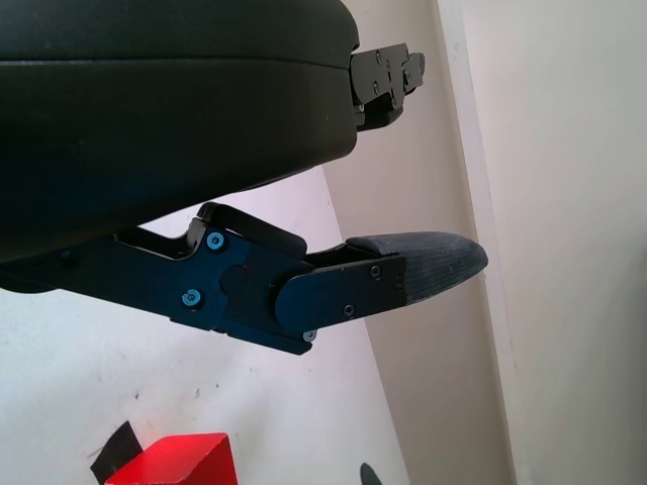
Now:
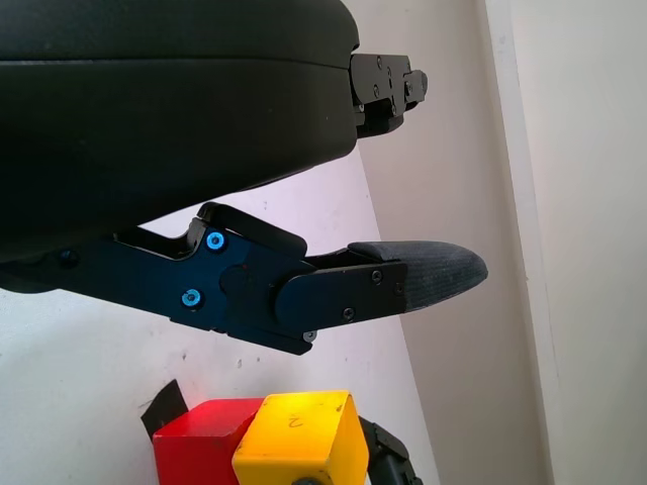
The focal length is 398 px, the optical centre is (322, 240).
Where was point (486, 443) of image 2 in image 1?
[453, 434]
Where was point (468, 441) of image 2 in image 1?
[435, 433]
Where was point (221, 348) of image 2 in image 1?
[178, 380]
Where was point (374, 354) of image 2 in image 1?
[340, 360]
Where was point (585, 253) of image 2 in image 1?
[539, 251]
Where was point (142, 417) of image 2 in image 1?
[91, 467]
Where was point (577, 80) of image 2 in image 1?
[527, 87]
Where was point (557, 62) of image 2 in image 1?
[508, 69]
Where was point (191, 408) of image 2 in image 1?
[146, 448]
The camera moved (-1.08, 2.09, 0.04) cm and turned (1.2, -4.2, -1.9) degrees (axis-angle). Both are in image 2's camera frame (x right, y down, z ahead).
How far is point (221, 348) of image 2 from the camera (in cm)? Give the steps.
Match in image 1: (178, 380)
Lens distortion: small
Without the rotation = (178, 380) rotated by (-1.2, 4.2, 1.9) degrees = (205, 382)
Parallax in y = 382 - 348 = 34 px
Pixels from centre = 382 - 240 = 142 px
Depth = (focal length · move down - pixels from centre · move ahead) / parallax = (398 · 2.09 - 142 · 0.04) / 34 = (831.82 - 5.68) / 34 = 826.14 / 34 = 24.3 cm
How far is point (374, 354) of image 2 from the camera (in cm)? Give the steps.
Match in image 1: (340, 360)
Lens distortion: small
Without the rotation = (340, 360) rotated by (-1.2, 4.2, 1.9) degrees = (365, 371)
Parallax in y = 371 - 354 = 17 px
Pixels from centre = 371 - 240 = 131 px
Depth = (focal length · move down - pixels from centre · move ahead) / parallax = (398 · 2.09 - 131 · 0.04) / 17 = (831.82 - 5.24) / 17 = 826.58 / 17 = 48.6 cm
